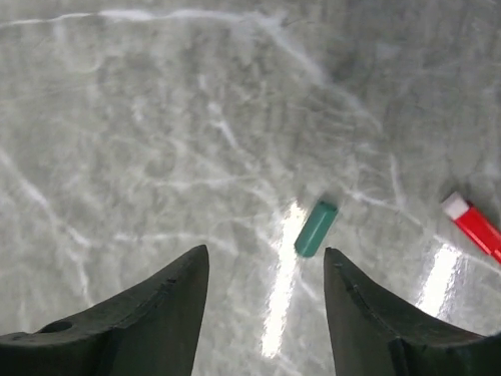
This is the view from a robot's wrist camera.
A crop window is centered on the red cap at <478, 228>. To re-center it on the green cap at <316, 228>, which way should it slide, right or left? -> Left.
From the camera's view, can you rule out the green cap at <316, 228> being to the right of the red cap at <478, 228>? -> Yes.
